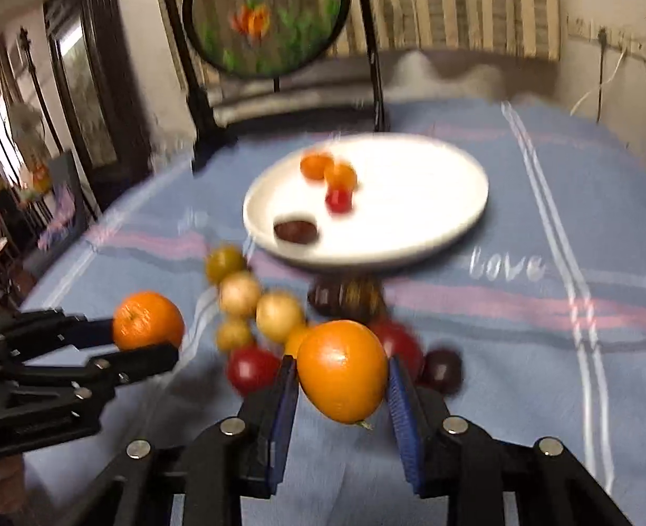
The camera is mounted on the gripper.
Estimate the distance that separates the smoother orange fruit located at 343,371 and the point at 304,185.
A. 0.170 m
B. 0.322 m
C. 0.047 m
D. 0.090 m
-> B
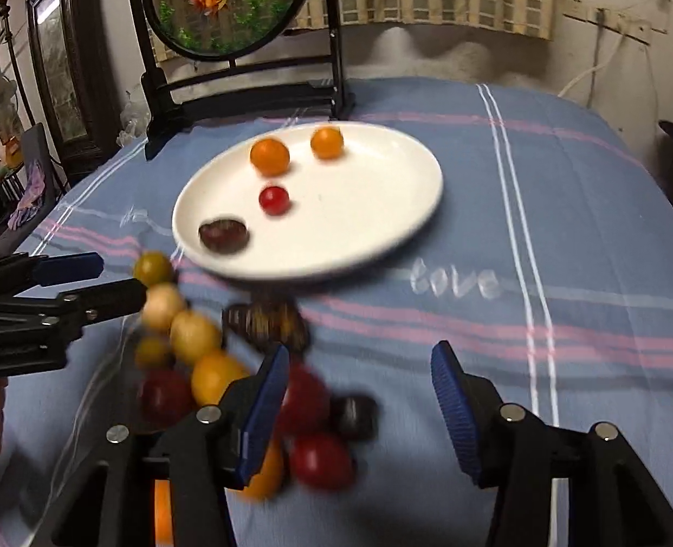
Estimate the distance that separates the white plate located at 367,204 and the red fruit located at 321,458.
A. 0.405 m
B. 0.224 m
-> B
